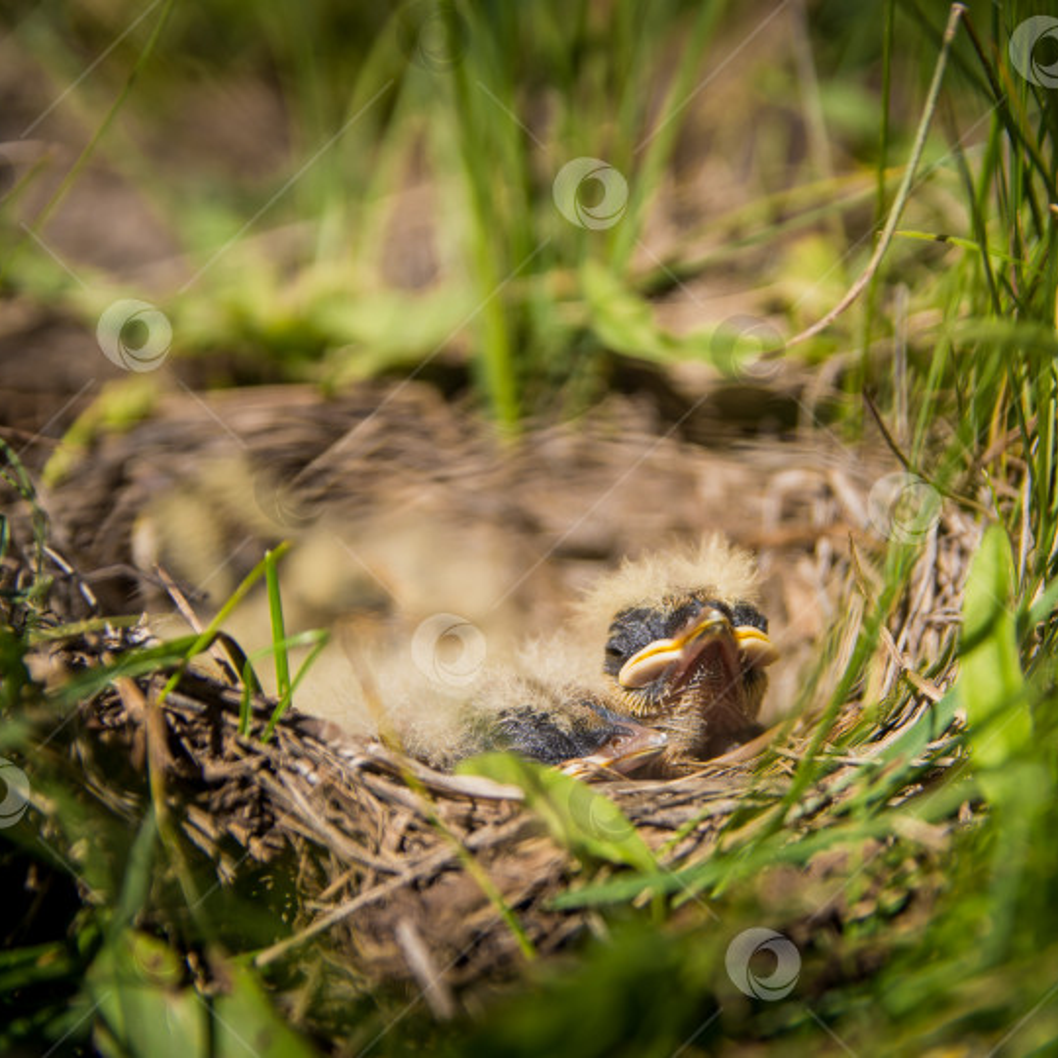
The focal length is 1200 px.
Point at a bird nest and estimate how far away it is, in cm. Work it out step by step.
Location: (496, 837)
Edges: (34, 673), (951, 673)
Span in pixels = 951 - 34 = 917 px
True span ≈ 8.3 cm
Depth = focal length · true span / span in pixels = 1200 · 8.3 / 917 = 10.9 cm
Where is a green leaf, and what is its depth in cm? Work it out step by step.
Location: (992, 657)
Edges: (982, 784), (988, 529)
Span in pixels = √((988 - 982)² + (784 - 529)²) = 255 px
True span ≈ 2.1 cm
Depth = focal length · true span / span in pixels = 1200 · 2.1 / 255 = 9.9 cm
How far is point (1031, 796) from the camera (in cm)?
8.4
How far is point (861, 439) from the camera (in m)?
0.144
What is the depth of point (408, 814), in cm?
10.8
